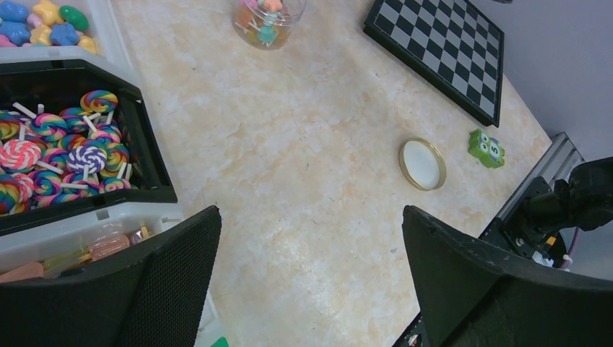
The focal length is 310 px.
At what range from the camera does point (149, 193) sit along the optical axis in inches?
9.79

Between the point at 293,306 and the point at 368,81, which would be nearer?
the point at 293,306

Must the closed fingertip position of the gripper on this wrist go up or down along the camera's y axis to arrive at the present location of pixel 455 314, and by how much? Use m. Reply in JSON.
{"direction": "down", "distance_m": 0.024}

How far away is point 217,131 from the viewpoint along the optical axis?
1.162 feet

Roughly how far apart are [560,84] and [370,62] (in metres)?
0.504

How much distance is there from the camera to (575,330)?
0.056 metres

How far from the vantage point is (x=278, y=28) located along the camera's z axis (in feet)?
1.334

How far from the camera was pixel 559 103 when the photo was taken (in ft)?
2.353

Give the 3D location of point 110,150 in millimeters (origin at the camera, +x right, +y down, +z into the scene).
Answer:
(-177, -20, 273)

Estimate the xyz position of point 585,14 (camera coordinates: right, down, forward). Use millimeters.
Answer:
(551, -319, 622)

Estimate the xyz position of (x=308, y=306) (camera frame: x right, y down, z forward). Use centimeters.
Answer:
(-0.4, 14.2, 33.2)

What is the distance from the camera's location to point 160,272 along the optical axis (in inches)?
3.47

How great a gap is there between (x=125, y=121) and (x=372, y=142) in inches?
12.25

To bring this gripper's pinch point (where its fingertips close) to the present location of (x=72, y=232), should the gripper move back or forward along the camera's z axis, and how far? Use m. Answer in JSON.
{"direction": "forward", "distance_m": 0.053}

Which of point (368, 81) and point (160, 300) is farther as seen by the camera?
point (368, 81)

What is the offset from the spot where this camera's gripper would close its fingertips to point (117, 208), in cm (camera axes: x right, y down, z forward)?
(-13.6, 0.5, 6.8)

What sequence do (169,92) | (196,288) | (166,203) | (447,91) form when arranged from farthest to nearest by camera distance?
(447,91), (169,92), (166,203), (196,288)

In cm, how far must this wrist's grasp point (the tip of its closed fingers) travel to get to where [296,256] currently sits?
20.9

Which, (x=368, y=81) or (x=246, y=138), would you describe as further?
(x=368, y=81)

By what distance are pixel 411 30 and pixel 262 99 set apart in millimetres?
339

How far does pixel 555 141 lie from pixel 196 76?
78.3 centimetres

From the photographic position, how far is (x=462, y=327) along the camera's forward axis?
90mm

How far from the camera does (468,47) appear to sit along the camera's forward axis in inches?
24.89

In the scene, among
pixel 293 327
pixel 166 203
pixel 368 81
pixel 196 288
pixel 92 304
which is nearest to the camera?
pixel 92 304

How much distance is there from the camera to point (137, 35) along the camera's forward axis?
1.154ft

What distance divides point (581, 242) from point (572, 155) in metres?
0.221

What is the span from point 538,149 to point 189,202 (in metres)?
0.701
